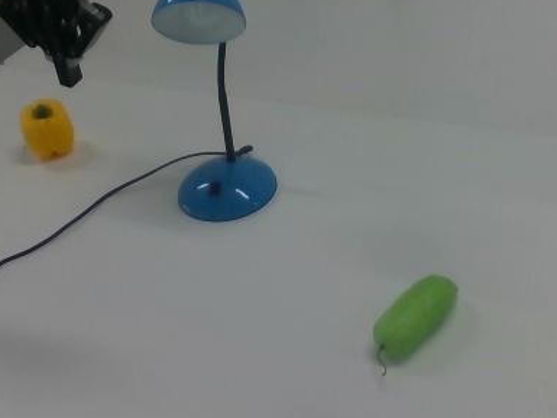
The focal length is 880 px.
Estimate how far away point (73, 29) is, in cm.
87.1
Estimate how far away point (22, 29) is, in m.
0.876
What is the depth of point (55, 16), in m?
0.838
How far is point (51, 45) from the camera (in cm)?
87.4
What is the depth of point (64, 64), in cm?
88.5
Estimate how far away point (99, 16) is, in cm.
83.3
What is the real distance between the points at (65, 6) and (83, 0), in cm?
1.7
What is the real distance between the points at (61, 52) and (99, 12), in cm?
6.8
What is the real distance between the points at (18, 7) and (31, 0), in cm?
3.7
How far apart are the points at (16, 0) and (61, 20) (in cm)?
5.1
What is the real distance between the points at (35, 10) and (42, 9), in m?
0.018
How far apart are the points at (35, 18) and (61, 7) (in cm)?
3.4
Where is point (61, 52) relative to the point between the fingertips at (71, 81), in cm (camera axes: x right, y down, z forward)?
0.0, -2.6, -4.1
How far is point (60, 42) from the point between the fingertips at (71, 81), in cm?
6.0
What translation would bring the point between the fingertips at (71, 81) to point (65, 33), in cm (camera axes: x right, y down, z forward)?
0.7, -4.3, -5.1
